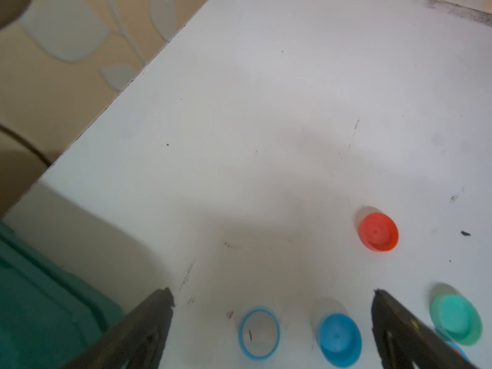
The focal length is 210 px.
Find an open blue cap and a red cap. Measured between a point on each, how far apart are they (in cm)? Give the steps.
Open blue cap: at (258, 334), depth ≈ 12.7 cm
Red cap: at (378, 232), depth ≈ 15.6 cm
Difference in the image plane ≈ 10.3 cm
Depth difference = 15.6 - 12.7 = 2.9 cm
Distance = √(difference in the image plane² + depth difference²) = √(10.3² + 2.9²) = 10.7 cm
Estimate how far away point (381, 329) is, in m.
0.086
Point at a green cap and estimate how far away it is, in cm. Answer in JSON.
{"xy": [456, 319], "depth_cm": 13.6}
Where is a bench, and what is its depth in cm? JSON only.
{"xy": [296, 111], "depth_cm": 20.6}
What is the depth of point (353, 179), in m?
0.176
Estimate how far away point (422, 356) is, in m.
0.063
